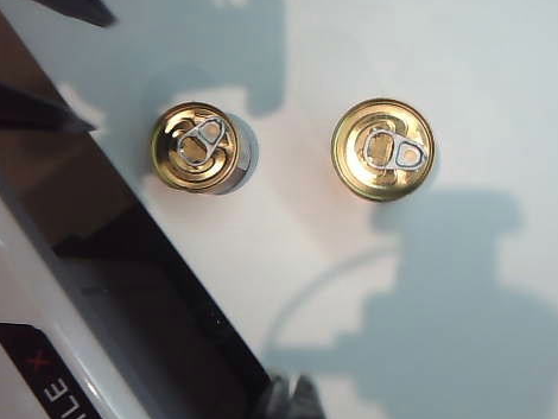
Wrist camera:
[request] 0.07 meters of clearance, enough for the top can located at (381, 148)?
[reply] Yes
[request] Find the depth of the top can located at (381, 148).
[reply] 0.281 meters
